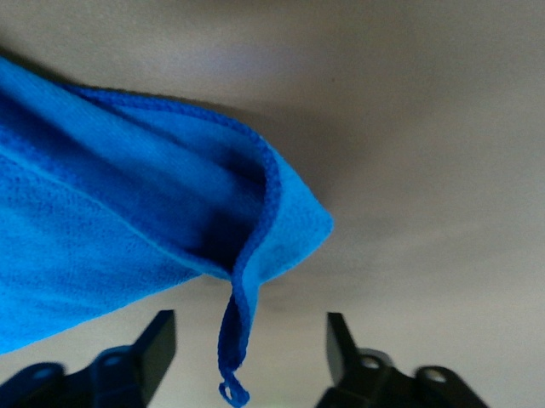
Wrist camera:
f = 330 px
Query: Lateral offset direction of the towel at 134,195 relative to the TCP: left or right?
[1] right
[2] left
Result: [2] left
